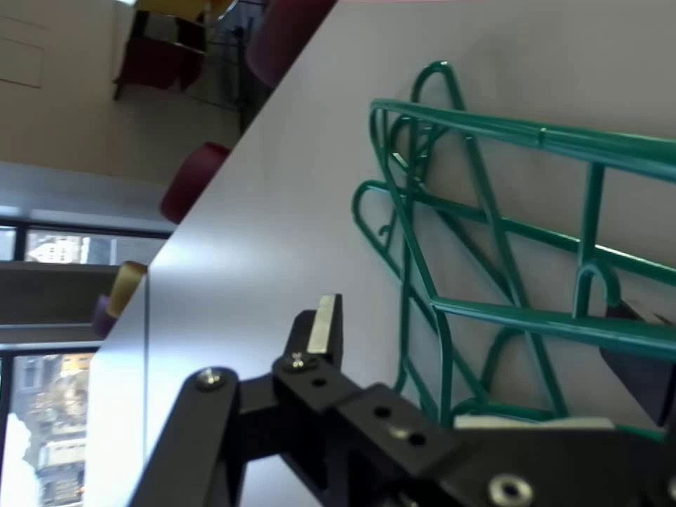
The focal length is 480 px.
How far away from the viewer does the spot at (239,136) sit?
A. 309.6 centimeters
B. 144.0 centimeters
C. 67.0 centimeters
A

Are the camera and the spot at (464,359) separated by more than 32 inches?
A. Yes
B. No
B

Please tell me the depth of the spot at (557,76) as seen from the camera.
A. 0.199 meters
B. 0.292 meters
B

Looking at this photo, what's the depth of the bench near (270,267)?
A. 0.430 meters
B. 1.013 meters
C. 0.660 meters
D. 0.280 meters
C

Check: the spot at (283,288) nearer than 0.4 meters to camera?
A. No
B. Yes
A

